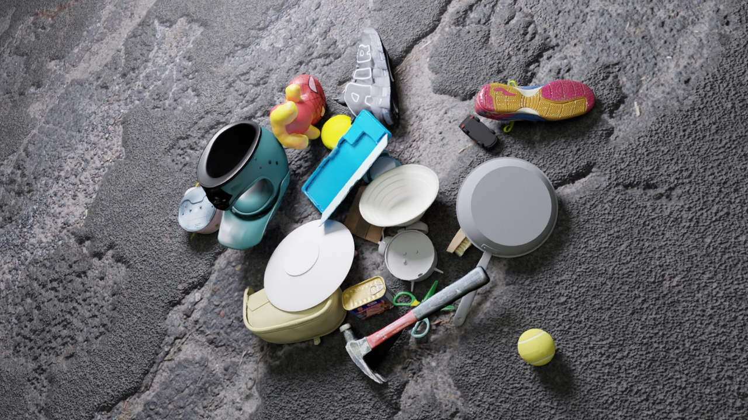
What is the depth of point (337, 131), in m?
1.276
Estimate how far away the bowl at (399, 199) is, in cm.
113.3
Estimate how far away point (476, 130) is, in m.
1.148
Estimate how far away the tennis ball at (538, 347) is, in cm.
97.7
